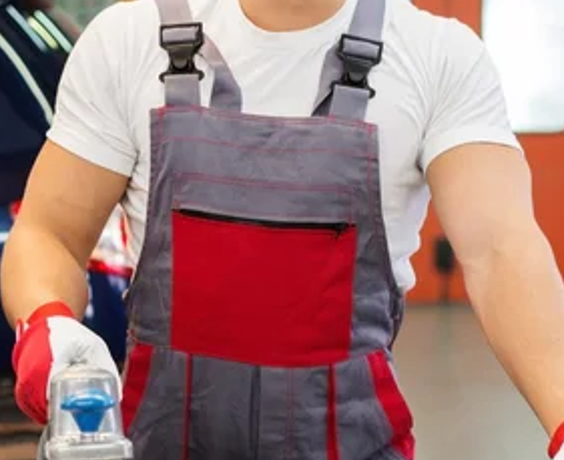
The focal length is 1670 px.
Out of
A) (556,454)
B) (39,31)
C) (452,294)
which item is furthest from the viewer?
(452,294)

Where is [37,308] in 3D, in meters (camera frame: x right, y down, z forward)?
(-0.27, 0.09, 1.86)

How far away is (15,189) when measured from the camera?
3008 millimetres

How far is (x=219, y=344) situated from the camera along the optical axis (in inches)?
78.3

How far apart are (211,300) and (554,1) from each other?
23.4 ft

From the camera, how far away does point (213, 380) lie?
1.98 metres

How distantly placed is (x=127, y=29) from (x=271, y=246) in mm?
317

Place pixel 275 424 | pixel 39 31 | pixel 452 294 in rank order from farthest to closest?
pixel 452 294 → pixel 39 31 → pixel 275 424

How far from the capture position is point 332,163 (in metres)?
1.97

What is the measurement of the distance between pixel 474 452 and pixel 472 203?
3595mm

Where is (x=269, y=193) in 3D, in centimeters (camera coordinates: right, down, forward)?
(-1, -4, 197)

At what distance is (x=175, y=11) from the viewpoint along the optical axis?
2.02 meters

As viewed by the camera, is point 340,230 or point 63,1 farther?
point 63,1

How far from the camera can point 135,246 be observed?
2.08 m

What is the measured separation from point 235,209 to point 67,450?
0.63 m

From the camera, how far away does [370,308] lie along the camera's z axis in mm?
2017

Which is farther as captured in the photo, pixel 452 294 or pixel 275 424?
pixel 452 294

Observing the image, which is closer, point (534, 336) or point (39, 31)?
point (534, 336)

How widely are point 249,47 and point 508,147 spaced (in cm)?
33

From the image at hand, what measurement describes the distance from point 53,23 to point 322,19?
50.5 inches

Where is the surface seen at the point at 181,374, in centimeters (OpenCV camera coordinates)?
(-12, 17, 199)

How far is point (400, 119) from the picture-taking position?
1.99 meters

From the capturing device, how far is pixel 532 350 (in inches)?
72.8
